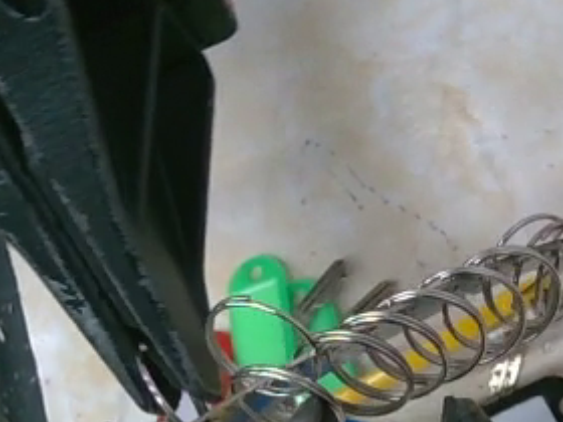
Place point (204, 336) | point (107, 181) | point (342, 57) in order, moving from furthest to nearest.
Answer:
point (342, 57) → point (204, 336) → point (107, 181)

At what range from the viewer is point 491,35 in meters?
0.26

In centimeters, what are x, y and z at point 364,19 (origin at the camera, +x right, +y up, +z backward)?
(3.0, 6.7, -28.6)

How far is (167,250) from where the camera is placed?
16.3 centimetres

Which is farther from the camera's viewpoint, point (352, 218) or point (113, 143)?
point (352, 218)

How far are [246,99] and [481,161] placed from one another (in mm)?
92

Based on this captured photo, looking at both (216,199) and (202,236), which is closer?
(202,236)

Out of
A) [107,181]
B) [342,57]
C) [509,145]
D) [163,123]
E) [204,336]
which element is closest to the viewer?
[107,181]

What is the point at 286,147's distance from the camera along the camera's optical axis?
285 millimetres

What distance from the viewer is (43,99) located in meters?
0.14

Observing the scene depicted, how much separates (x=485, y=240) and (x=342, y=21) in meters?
0.10

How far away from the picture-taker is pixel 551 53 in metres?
0.25

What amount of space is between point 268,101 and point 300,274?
6.6 centimetres

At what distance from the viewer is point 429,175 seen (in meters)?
0.26

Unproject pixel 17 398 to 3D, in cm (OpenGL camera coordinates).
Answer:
(-10.4, -7.5, -32.5)

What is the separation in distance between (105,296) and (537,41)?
173 millimetres

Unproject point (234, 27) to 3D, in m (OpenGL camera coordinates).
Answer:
(-0.010, 0.041, -0.190)

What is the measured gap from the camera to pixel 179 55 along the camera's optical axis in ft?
0.60

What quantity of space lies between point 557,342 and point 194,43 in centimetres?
13.3

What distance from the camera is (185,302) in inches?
6.26

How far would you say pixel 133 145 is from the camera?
0.16 metres

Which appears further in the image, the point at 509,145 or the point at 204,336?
the point at 509,145
